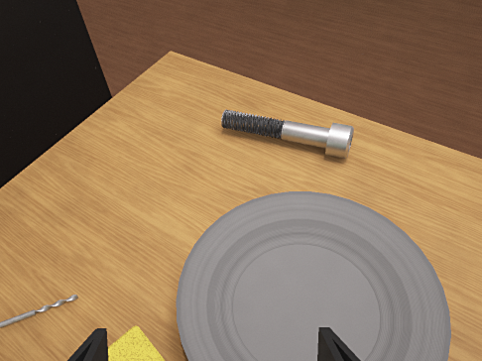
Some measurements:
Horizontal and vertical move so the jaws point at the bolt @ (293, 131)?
Right by 3.1 inches, up by 1.3 inches
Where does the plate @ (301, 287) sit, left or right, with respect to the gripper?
Right
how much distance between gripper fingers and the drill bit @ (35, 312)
10.5 inches
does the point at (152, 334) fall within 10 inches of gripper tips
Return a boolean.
True
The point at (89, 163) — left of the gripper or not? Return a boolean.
True
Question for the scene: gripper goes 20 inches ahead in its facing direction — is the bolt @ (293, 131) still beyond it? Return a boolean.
False
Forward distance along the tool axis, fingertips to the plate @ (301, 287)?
7.7 inches
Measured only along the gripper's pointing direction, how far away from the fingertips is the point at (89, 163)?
13.1 inches
